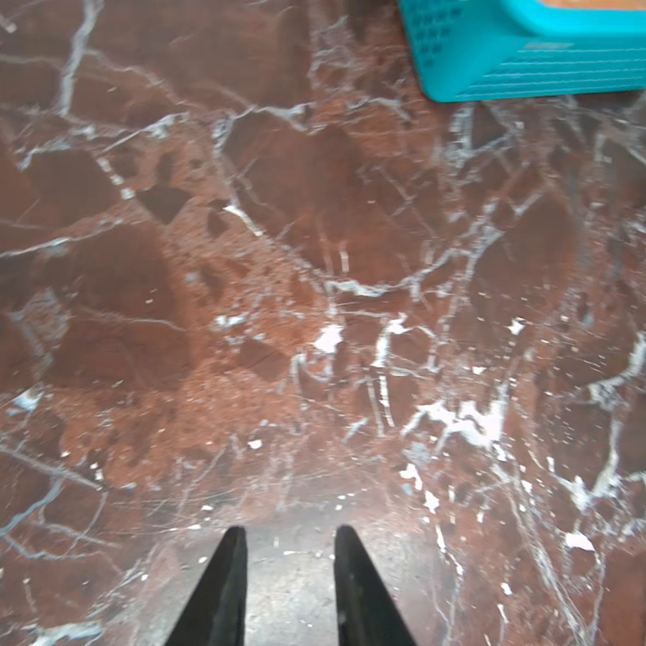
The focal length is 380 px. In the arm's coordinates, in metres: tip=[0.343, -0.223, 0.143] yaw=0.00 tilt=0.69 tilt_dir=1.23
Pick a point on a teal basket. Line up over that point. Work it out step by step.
Teal basket: at (489, 47)
Where the gripper would land: (224, 469)
Error right in the picture ≈ 0.145 m
Error up in the picture ≈ 0.235 m
Picture right, in the arm's axes = (cos(yaw), sin(yaw)) = (cos(0.00), sin(0.00)) = (1.000, 0.000)
Picture up, in the arm's axes = (-sin(yaw), cos(yaw)) = (0.000, 1.000)
Move = error right × picture right + error up × picture up = 0.145 × (1.000, 0.000) + 0.235 × (0.000, 1.000) = (0.145, 0.235) m
New position = tip + move = (0.343, -0.223) + (0.145, 0.235) = (0.488, 0.012) m
Distance to move = √(0.145² + 0.235²) = 0.276 m
Lined up already (within 0.02 m)? 0.276 ≥ 0.02, so no
